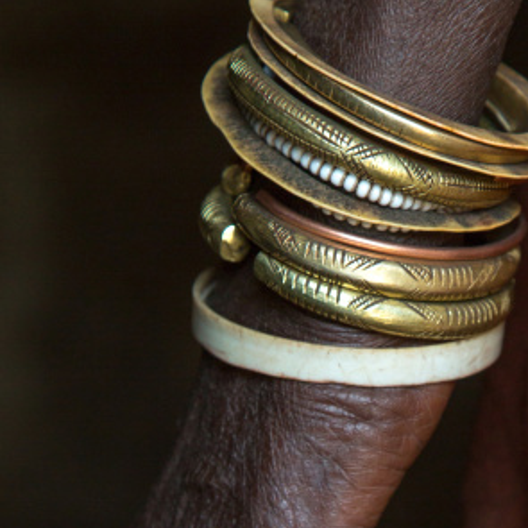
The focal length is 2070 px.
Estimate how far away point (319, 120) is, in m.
0.486
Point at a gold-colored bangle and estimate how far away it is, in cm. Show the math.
Pixel: (324, 190)
Opposite edges: (206, 111), (496, 229)
Apparent span = √((496 − 206)² + (229 − 111)²) = 313 px
Real span ≈ 7.5 cm
Depth = focal length × real span / apparent span = 2070 × 7.5 / 313 = 49.6 cm
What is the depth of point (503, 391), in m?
0.623
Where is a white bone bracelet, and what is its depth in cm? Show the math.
Pixel: (337, 355)
Opposite edges: (194, 333), (484, 369)
Apparent span = √((484 − 194)² + (369 − 333)²) = 292 px
Real span ≈ 7.2 cm
Depth = focal length × real span / apparent span = 2070 × 7.2 / 292 = 51.0 cm
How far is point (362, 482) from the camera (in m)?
0.517
